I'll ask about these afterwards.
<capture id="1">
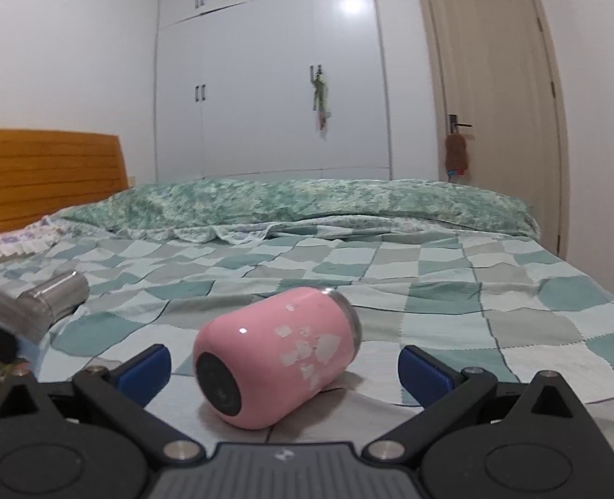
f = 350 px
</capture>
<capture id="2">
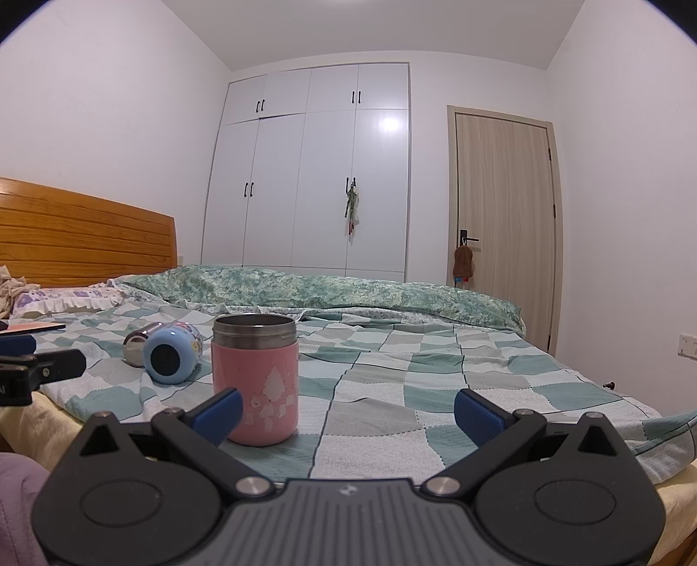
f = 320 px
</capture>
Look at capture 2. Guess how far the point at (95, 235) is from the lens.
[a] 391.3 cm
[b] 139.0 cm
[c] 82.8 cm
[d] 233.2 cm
b
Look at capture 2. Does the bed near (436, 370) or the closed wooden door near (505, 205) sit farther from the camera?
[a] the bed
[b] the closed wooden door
b
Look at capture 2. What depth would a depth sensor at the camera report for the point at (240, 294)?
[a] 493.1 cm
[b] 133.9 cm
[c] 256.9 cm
b
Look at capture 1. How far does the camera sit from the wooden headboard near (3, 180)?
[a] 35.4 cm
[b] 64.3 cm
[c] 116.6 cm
c
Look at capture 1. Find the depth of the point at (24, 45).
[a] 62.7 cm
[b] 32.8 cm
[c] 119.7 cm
c
